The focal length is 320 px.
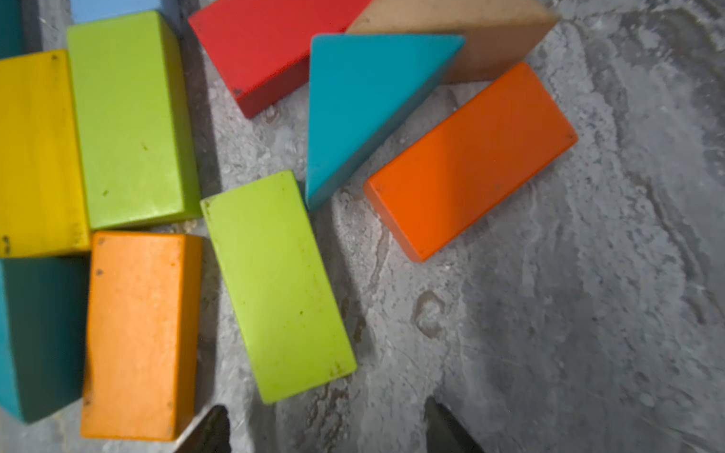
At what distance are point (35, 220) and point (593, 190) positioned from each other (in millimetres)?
180

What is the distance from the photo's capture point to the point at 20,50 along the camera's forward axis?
99 millimetres

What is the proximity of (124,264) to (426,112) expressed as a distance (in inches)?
4.25

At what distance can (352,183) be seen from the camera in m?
0.11

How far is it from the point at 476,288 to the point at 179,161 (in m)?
0.10

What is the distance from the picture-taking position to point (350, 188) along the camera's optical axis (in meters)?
0.11

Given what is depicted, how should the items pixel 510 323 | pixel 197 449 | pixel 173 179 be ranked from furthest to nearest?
pixel 510 323 > pixel 173 179 > pixel 197 449

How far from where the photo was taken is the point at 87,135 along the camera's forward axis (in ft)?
0.29

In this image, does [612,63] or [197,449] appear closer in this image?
[197,449]

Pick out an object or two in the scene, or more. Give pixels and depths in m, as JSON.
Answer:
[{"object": "lime green block", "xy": [278, 284], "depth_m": 0.091}, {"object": "orange block", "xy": [139, 333], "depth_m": 0.088}, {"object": "teal triangle", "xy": [362, 106], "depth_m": 0.089}]

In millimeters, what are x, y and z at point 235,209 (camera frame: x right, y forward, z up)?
(-38, 92, 5)

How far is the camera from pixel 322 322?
92mm

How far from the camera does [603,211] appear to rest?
0.12 metres

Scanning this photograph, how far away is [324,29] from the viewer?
0.10 m

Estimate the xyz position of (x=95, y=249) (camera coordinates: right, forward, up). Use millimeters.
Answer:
(-80, 87, -6)

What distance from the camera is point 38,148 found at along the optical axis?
86mm

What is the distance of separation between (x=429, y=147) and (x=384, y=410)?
3.18 inches

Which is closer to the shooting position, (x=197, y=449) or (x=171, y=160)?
(x=197, y=449)
